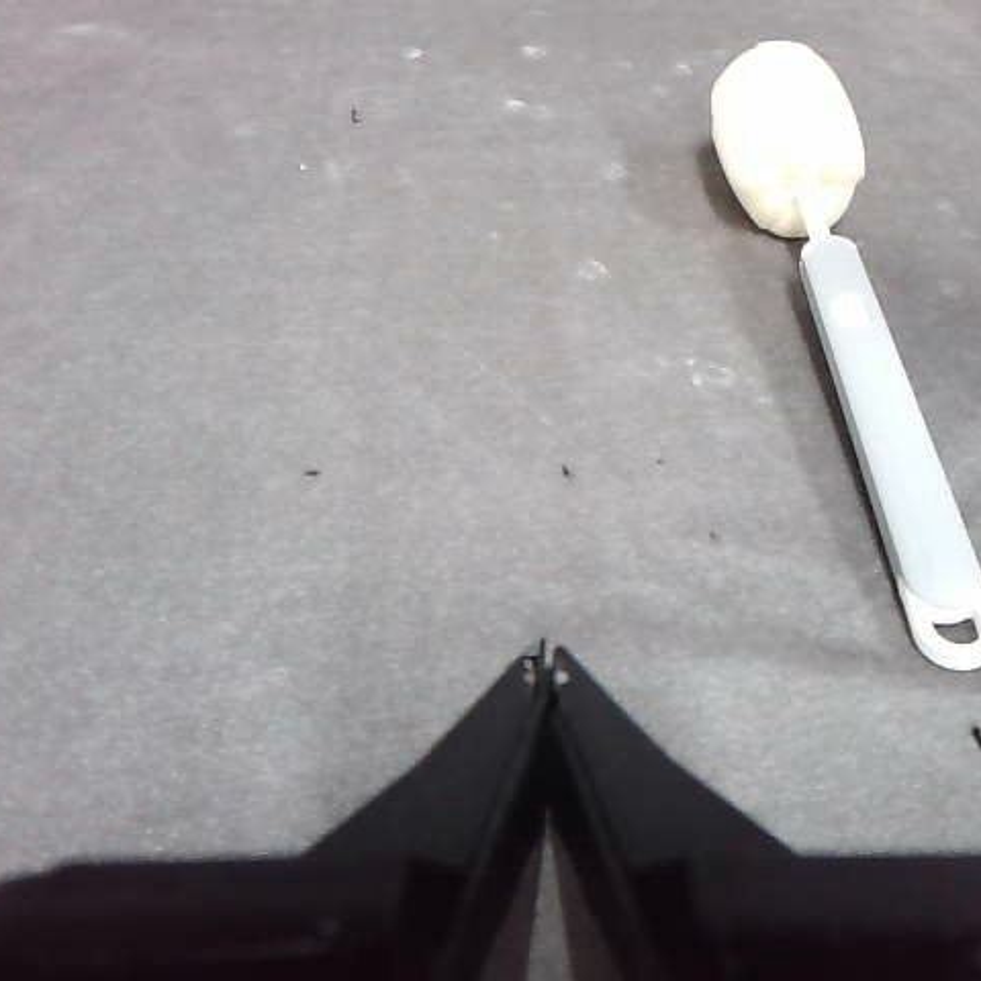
Prompt: Looking at the picture, what's the actual width of the handle at (926, 540)? No need to be exact.
Response: 20mm

